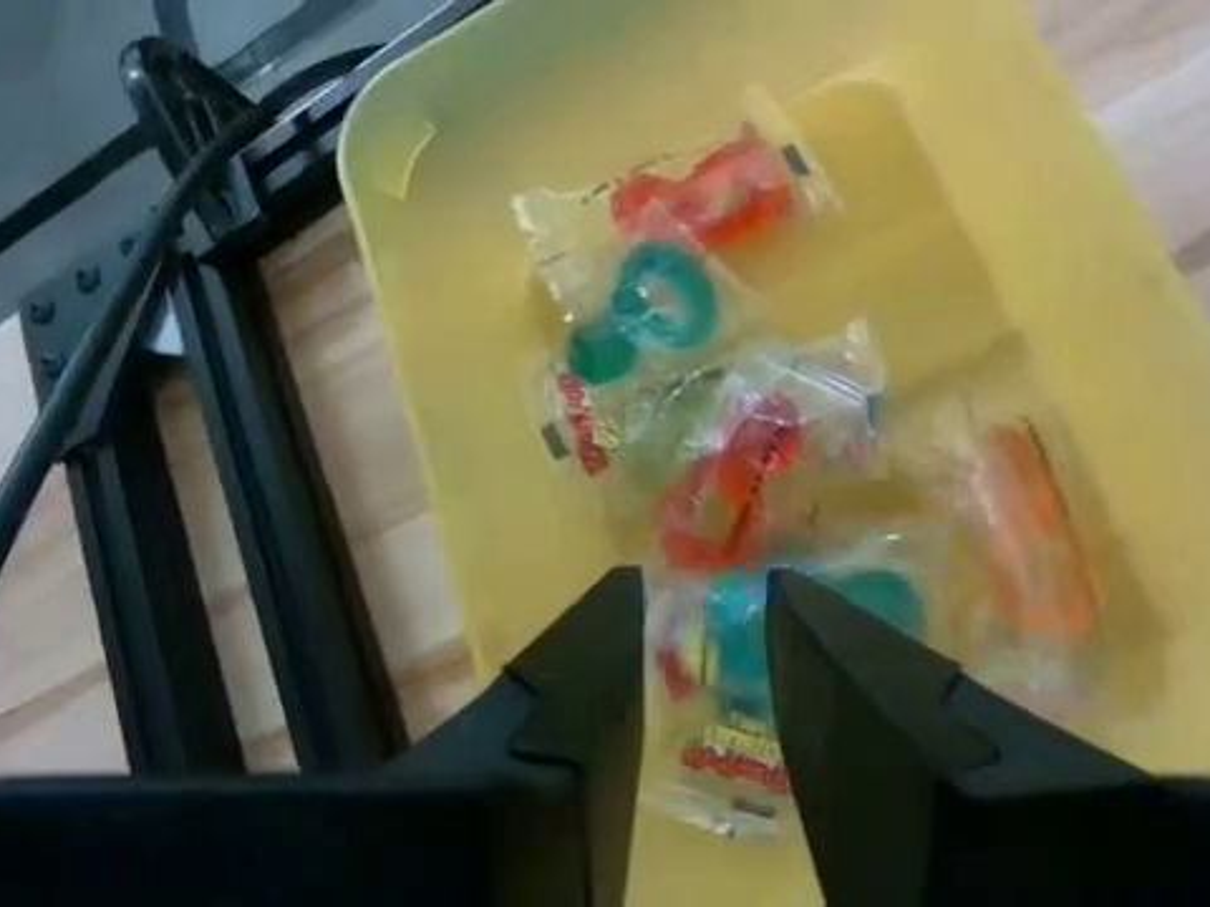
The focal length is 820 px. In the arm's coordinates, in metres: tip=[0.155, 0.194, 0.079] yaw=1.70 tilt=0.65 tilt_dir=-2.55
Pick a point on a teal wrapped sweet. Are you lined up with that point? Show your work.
Teal wrapped sweet: pixel (739, 628)
Spot straight below the gripper: (795, 620)
Gap right in the image ≈ -0.008 m
Gap up in the image ≈ -0.002 m
Image right, in the arm's axes = (cos(yaw), sin(yaw)) = (cos(1.70), sin(1.70)) = (-0.129, 0.992)
Image up, in the arm's axes = (-sin(yaw), cos(yaw)) = (-0.992, -0.129)
Move = gap right × image right + gap up × image up = -0.008 × (-0.129, 0.992) + (-0.002) × (-0.992, -0.129) = (0.003, -0.008) m
Goal = tip + move = (0.155, 0.194) + (0.003, -0.008) = (0.158, 0.186) m
Length of the move = √(0.003² + (-0.008)²) = 0.009 m
Lined up (within 0.02 m)? 0.009 < 0.02, so yes
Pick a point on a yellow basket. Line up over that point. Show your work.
Yellow basket: pixel (1130, 379)
Spot straight below the gripper: (795, 620)
Gap right in the image ≈ 0.074 m
Gap up in the image ≈ 0.050 m
Image right, in the arm's axes = (cos(yaw), sin(yaw)) = (cos(1.70), sin(1.70)) = (-0.129, 0.992)
Image up, in the arm's axes = (-sin(yaw), cos(yaw)) = (-0.992, -0.129)
Move = gap right × image right + gap up × image up = 0.074 × (-0.129, 0.992) + 0.050 × (-0.992, -0.129) = (-0.059, 0.067) m
Goal = tip + move = (0.155, 0.194) + (-0.059, 0.067) = (0.096, 0.261) m
Length of the move = √((-0.059)² + 0.067²) = 0.089 m
Lined up to begin with (within 0.02 m)? 0.089 ≥ 0.02, so no
